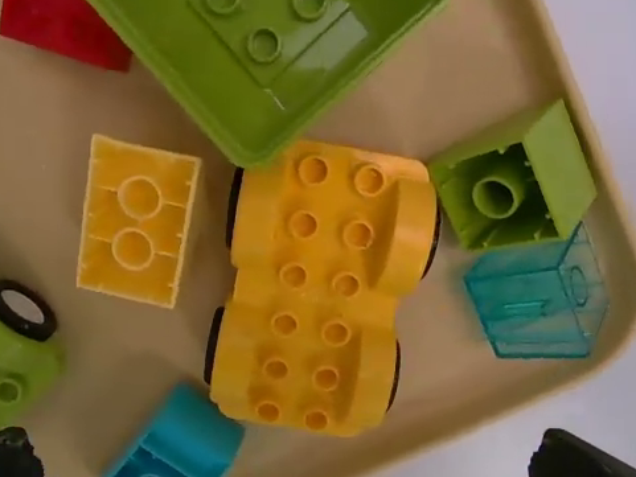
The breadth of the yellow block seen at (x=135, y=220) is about 3 centimeters.
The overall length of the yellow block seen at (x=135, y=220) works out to 5 centimeters.
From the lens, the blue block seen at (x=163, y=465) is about 19 centimeters away.
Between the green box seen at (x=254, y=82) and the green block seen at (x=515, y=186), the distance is 8 centimeters.
